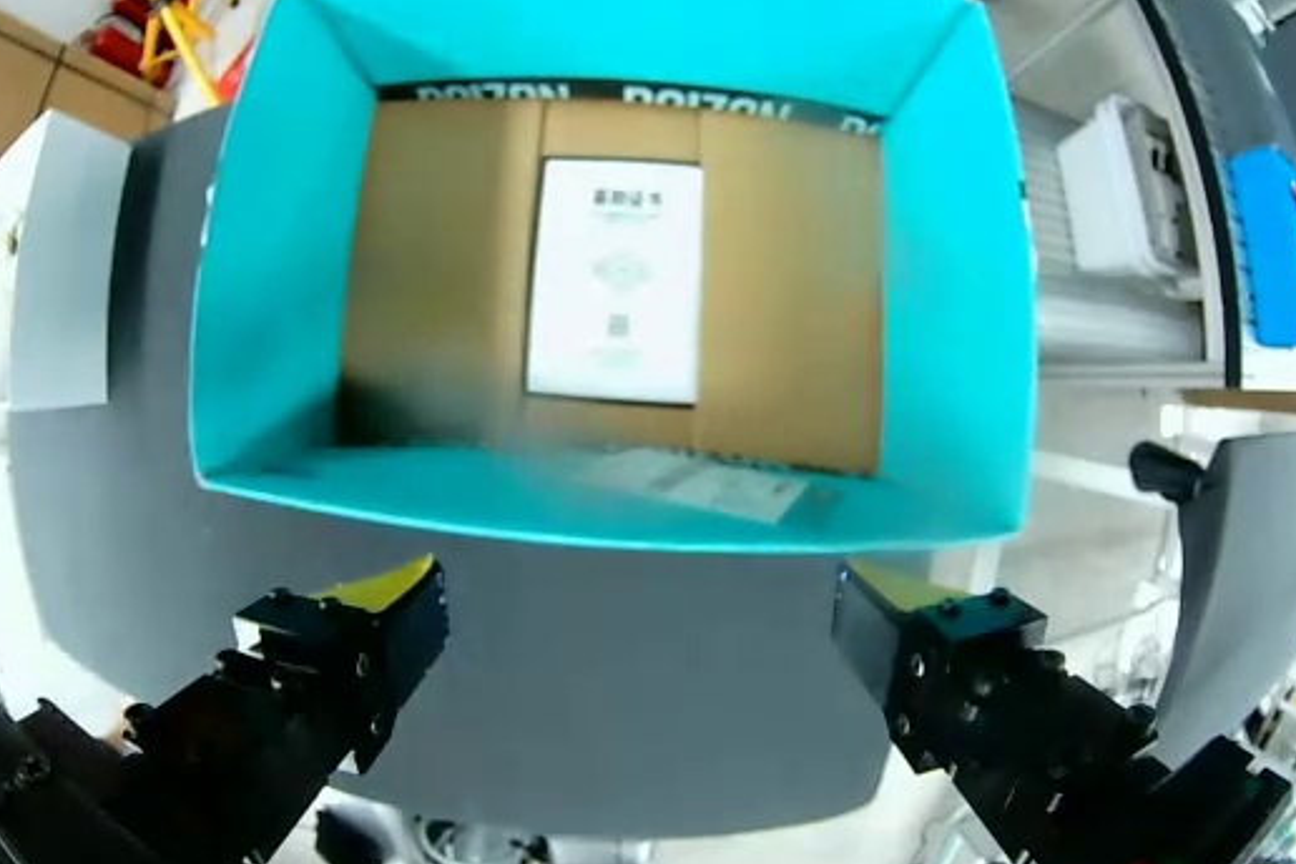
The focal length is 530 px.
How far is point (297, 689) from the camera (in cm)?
5.3
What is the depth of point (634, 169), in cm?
34.4
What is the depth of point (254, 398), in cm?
23.9
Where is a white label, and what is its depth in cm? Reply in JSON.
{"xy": [616, 280], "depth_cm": 34.5}
